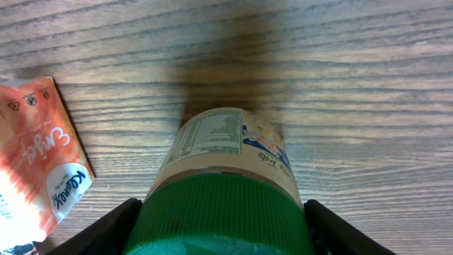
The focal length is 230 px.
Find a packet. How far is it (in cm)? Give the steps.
Pixel: (46, 172)
Endpoints: (47, 77), (47, 235)
Apparent span = 235 - 77 = 158 px
True span: about 8.4 cm
Distance from the camera = focal length * true span / apparent span = 230 * 8.4 / 158 = 12.2 cm
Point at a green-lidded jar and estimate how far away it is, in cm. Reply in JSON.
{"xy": [222, 207], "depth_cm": 6.8}
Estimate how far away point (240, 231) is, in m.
0.063
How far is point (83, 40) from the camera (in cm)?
11.9
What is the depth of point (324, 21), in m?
0.108
